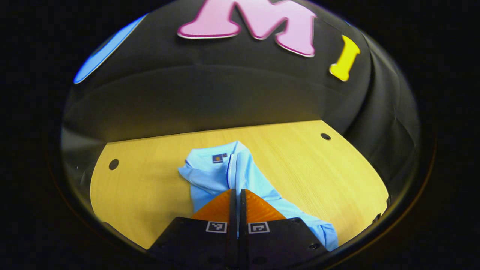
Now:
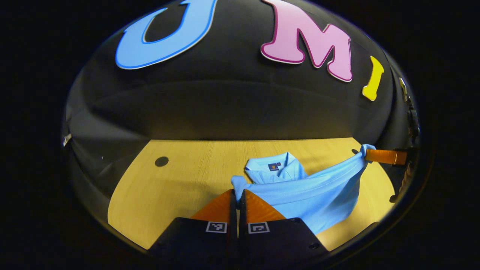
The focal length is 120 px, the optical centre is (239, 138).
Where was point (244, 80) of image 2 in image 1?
[165, 68]
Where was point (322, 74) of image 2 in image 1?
[269, 47]
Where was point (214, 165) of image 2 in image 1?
[158, 162]
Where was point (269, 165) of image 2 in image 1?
[213, 156]
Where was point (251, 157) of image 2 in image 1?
[193, 149]
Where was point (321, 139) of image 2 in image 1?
[283, 123]
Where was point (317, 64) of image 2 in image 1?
[259, 35]
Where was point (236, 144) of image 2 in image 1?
[181, 136]
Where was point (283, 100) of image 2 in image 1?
[217, 82]
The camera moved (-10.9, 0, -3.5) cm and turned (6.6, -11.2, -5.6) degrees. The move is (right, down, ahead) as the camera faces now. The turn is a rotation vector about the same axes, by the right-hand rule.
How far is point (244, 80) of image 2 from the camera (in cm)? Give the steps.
In image 1: (165, 68)
Lens distortion: too large to triangulate
Depth by eye ≈ 24.8 cm
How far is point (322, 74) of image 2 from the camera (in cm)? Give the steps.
In image 1: (269, 47)
Lens distortion: too large to triangulate
Depth by eye ≈ 24.0 cm
